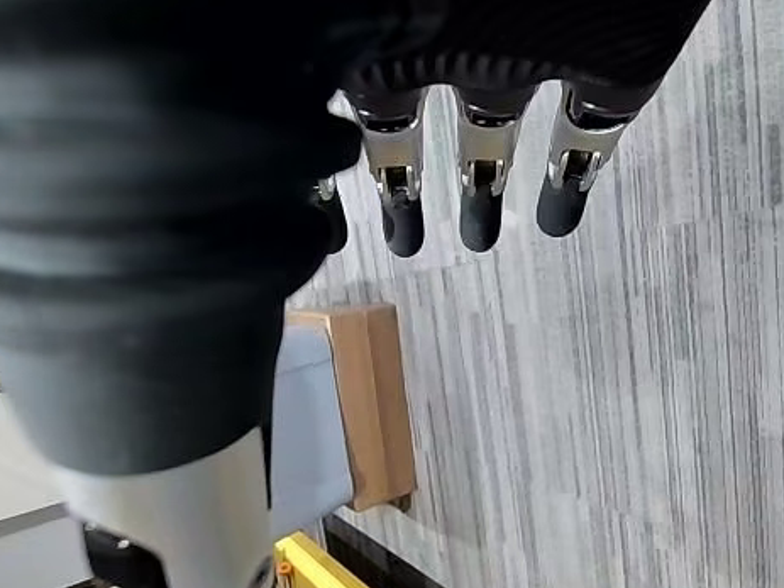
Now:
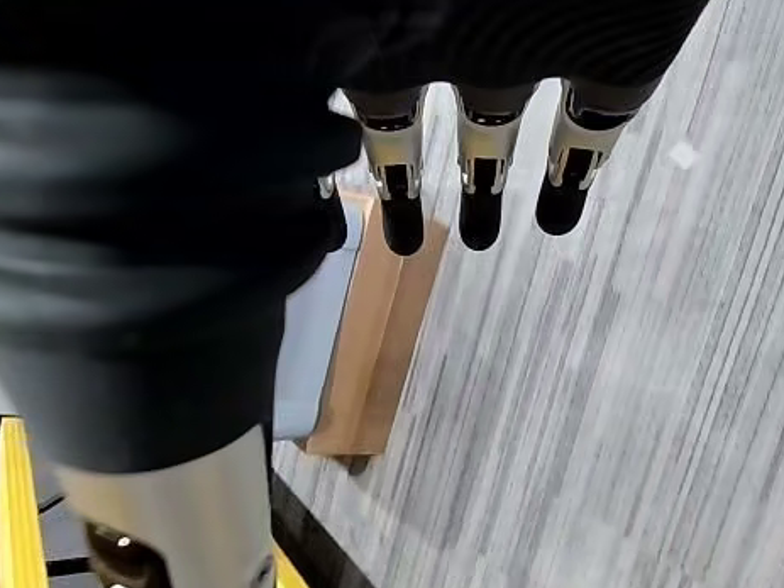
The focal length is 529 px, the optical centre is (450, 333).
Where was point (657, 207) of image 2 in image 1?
[509, 255]
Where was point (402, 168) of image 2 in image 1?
on the gripper
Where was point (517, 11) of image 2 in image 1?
on the gripper
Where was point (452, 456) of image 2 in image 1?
[460, 475]
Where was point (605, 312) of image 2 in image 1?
[509, 339]
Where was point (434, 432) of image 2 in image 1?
[442, 461]
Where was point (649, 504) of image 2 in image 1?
[582, 469]
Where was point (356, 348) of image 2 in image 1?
[361, 420]
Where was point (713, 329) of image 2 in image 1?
[571, 334]
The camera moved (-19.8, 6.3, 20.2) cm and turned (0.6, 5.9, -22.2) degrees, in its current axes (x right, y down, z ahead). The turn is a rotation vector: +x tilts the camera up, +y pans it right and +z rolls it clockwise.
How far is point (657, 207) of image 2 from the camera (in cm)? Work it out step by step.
In image 1: (509, 255)
Lens distortion: small
Corrected for the turn = (509, 255) rotated by (-0.6, -5.9, 22.2) degrees = (479, 279)
Disparity in x = 479 - 657 = -178 px
Pixels from centre = 479 - 450 = 29 px
Depth = (focal length * move right - pixels from centre * move ahead) / disparity = (529 * (-19.8) - 29 * 20.2) / (-178) = (-10474.2 - 585.8) / (-178) = -11060 / (-178) = 62.1 cm
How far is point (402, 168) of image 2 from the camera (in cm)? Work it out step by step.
In image 1: it moves with the camera, so can't triangulate
Depth by eye ≈ 13.9 cm
